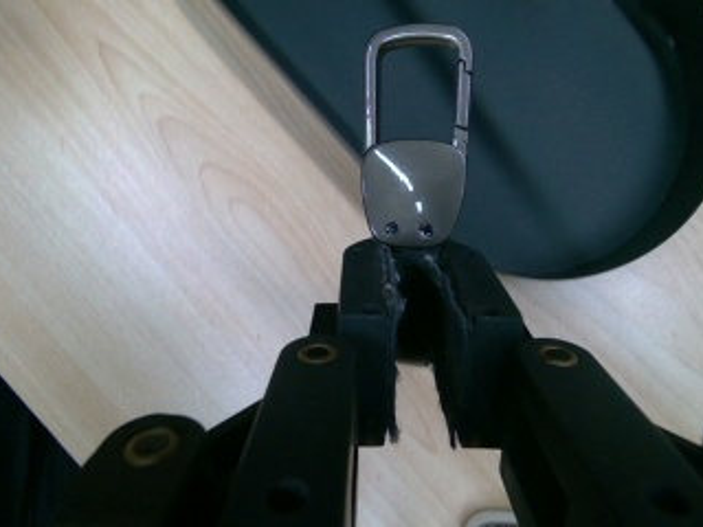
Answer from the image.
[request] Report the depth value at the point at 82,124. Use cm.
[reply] About 23.0 cm.
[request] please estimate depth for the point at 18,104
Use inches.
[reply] Roughly 9.1 in.
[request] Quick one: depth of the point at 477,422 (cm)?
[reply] Roughly 7.9 cm.
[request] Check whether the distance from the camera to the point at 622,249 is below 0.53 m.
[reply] yes
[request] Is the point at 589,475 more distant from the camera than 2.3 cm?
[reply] yes
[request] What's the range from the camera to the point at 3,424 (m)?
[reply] Close to 0.298 m.
